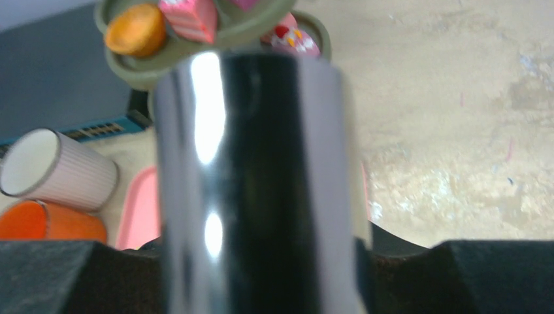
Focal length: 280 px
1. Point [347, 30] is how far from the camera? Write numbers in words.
four hundred seven millimetres
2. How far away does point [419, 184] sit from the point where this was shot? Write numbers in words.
three hundred millimetres
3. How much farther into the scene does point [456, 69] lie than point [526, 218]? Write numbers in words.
seventy-seven millimetres
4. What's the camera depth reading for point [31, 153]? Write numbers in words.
three hundred forty-six millimetres
